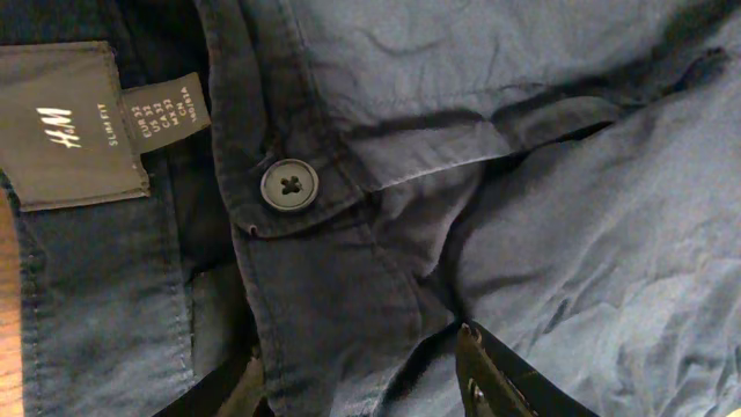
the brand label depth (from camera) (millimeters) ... 91
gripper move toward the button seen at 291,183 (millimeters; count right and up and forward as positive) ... (-23, 31, 30)
